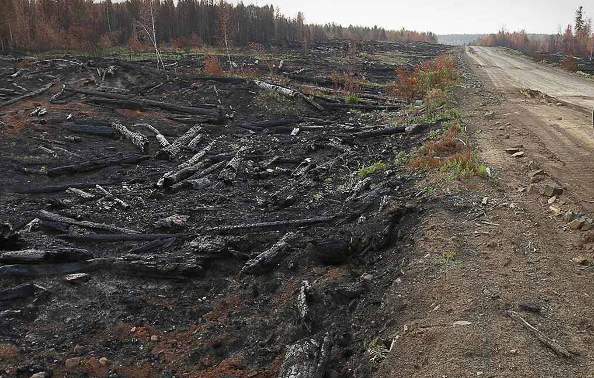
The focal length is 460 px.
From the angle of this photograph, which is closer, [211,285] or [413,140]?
[211,285]

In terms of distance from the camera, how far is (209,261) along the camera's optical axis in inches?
267

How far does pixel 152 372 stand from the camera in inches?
186

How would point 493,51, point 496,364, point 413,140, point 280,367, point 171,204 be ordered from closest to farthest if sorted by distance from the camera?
1. point 496,364
2. point 280,367
3. point 171,204
4. point 413,140
5. point 493,51

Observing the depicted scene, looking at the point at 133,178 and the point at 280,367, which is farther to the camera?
the point at 133,178

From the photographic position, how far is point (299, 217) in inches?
316

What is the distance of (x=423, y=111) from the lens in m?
15.4

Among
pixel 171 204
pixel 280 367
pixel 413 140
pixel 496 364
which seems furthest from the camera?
pixel 413 140

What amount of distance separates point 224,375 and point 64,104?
15893mm

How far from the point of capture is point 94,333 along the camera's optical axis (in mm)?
5368

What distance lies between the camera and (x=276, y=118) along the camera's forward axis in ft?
54.2

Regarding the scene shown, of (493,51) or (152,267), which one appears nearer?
(152,267)

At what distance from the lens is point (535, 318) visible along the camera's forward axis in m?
3.94

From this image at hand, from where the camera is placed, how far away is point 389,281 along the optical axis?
17.0 feet

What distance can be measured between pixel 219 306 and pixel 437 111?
36.2 ft

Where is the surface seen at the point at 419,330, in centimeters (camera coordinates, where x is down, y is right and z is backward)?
(127, 110, -408)

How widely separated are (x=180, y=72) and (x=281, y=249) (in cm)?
1961

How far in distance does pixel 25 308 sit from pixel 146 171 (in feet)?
19.4

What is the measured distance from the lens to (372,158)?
11.1 m

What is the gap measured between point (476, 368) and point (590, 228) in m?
2.83

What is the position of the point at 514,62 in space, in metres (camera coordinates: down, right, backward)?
(-10.49, 18.03, -37.69)

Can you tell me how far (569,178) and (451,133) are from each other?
13.0 ft

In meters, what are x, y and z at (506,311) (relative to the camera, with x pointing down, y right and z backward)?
(1.09, 1.87, -4.06)
